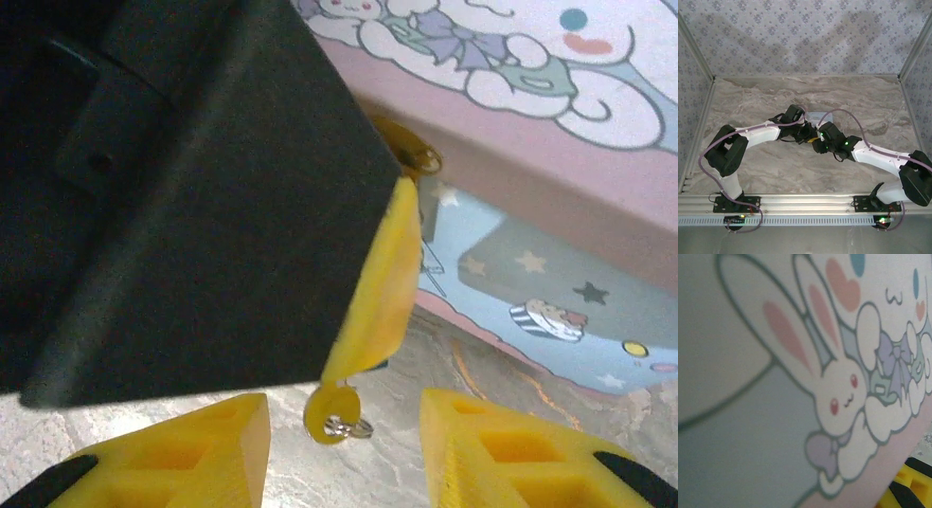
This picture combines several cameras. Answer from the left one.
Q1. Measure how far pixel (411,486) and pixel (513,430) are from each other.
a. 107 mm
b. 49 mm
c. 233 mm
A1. a.

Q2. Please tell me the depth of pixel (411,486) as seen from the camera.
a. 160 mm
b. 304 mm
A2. a.

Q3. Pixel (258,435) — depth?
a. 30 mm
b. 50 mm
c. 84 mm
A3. c.

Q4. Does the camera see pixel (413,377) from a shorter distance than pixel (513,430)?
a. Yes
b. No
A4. b.

